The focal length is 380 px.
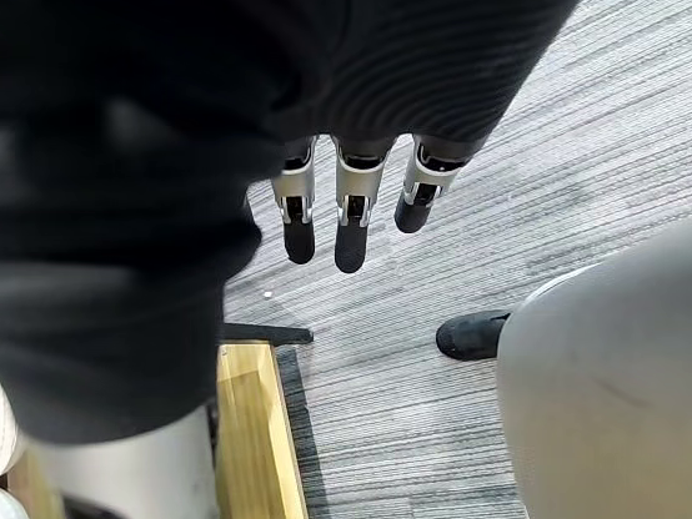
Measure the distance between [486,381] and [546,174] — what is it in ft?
0.998

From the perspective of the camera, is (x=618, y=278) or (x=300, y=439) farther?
(x=300, y=439)

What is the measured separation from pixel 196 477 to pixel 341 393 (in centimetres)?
59.4

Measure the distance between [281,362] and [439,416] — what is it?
0.949 ft

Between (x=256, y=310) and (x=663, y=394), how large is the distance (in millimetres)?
668

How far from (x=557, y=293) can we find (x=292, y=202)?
0.123 m

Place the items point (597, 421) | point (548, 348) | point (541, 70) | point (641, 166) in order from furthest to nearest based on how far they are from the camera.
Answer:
point (541, 70) → point (641, 166) → point (548, 348) → point (597, 421)

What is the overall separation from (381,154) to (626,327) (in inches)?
4.05

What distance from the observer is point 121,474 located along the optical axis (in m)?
0.053

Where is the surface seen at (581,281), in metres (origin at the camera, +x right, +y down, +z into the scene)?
(0.098, 0.010, 0.164)

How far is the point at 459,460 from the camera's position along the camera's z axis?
1.753ft

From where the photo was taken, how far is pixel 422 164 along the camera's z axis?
12.1 cm

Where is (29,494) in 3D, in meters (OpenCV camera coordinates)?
(-0.214, 0.159, 0.232)

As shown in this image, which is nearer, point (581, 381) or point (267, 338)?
point (581, 381)

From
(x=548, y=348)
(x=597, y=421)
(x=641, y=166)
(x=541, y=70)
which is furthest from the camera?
(x=541, y=70)

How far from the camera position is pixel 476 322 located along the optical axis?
538 mm

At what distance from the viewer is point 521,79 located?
7.8 centimetres

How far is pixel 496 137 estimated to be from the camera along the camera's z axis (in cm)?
59.3

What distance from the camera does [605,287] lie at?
5.85 inches

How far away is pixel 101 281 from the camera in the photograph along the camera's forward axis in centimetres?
4.2

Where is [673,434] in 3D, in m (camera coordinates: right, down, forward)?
(0.098, 0.053, 0.115)

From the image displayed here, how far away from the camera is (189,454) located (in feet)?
0.197
